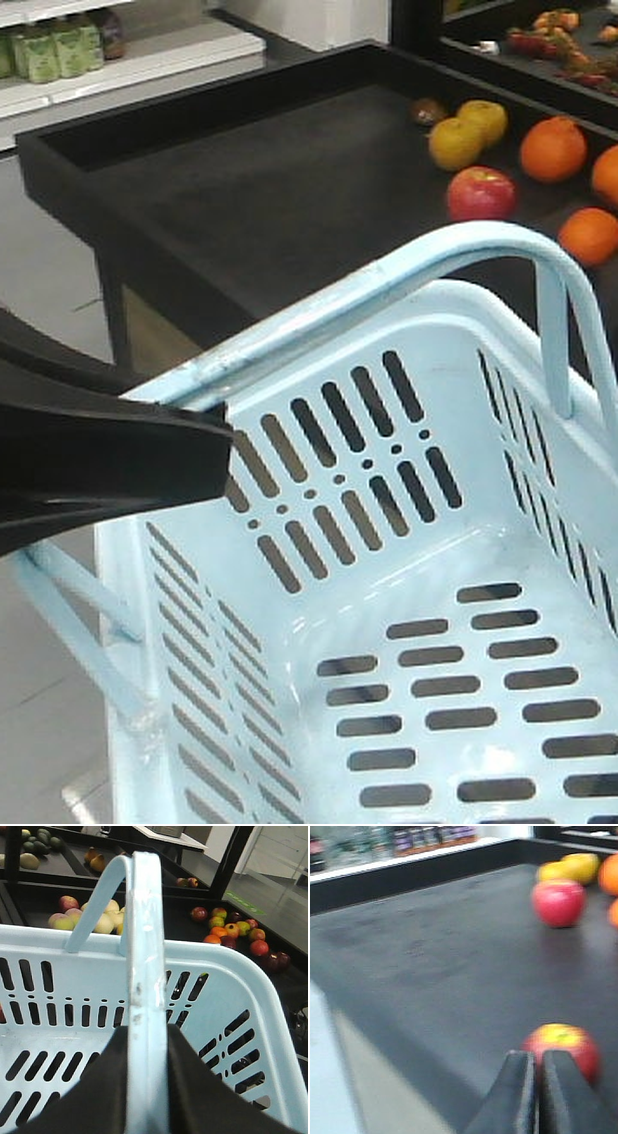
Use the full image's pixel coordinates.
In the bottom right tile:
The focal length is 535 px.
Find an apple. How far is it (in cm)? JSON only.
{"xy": [573, 1040], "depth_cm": 49.8}
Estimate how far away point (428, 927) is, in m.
1.07
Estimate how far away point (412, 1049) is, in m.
0.56
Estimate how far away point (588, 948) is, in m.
0.90
